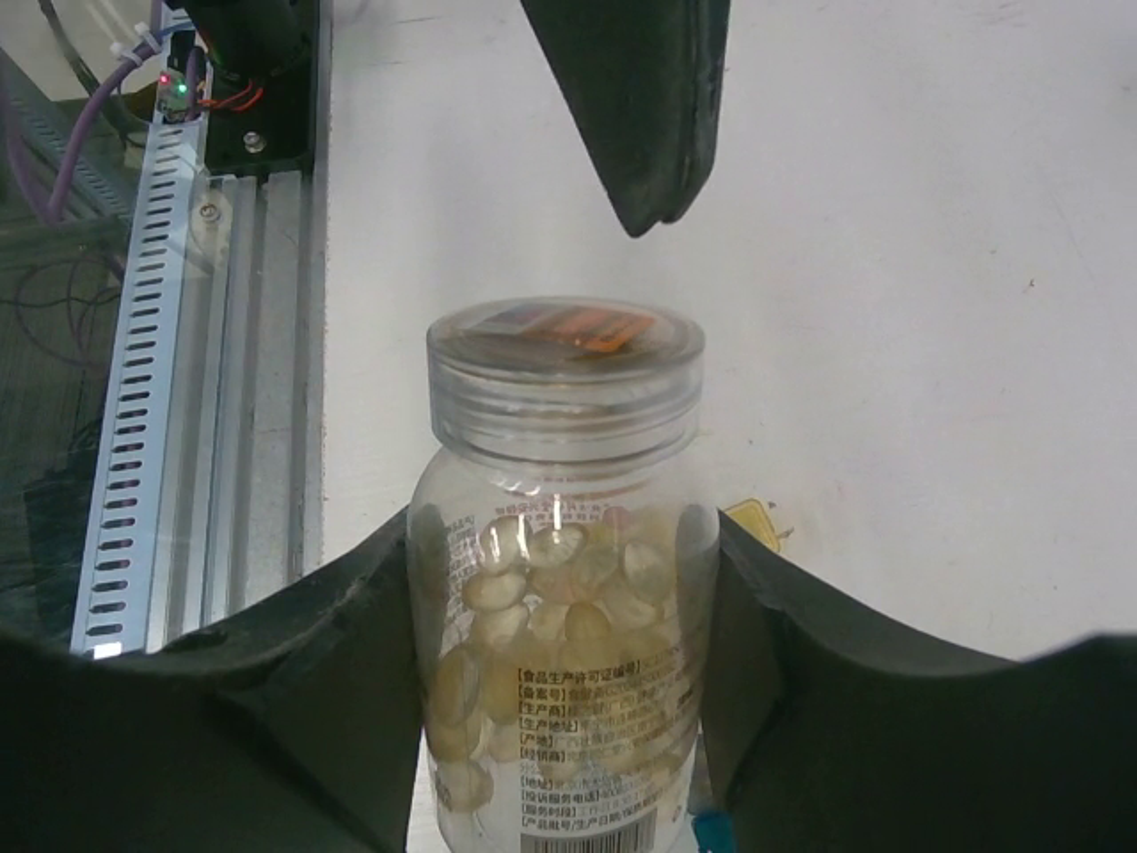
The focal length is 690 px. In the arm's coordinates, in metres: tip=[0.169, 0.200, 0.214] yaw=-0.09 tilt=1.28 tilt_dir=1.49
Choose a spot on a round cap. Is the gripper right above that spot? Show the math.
Round cap: at (539, 381)
Going straight down, the gripper lands at: (564, 513)
Gap right in the picture ≈ 0.000 m
Gap up in the picture ≈ -0.003 m
Picture right, in the arm's axes = (cos(yaw), sin(yaw)) = (cos(-0.09), sin(-0.09)) = (0.996, -0.090)
Picture up, in the arm's axes = (-sin(yaw), cos(yaw)) = (0.090, 0.996)
Move = gap right × picture right + gap up × picture up = 0.000 × (0.996, -0.090) + (-0.003) × (0.090, 0.996) = (0.000, -0.003) m
Goal = tip + move = (0.169, 0.200) + (0.000, -0.003) = (0.169, 0.197) m
Length of the move = √(0.000² + (-0.003)²) = 0.003 m
Lined up (within 0.02 m)? 0.003 < 0.02, so yes
